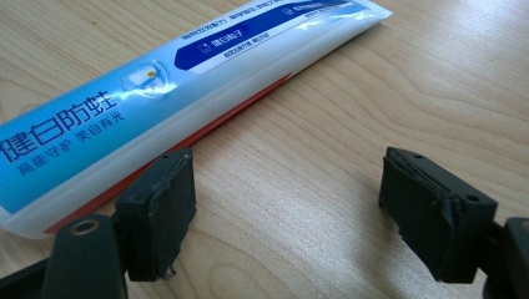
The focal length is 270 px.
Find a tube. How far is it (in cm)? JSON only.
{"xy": [155, 87], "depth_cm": 9.4}
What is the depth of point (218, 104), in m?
0.106
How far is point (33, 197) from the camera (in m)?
0.076
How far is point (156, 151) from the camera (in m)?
0.097
